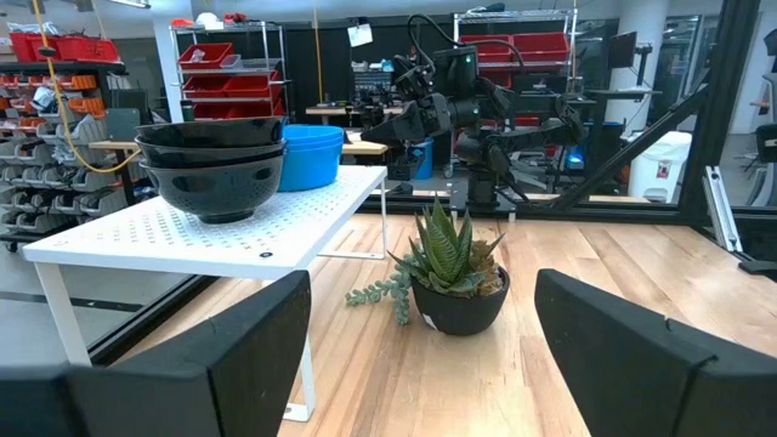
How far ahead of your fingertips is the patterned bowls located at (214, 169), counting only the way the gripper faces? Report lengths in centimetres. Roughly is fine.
Approximately 19 cm.
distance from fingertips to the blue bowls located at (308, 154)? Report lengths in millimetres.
I'd put it at 356 mm.
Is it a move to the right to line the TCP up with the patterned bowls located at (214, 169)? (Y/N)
N
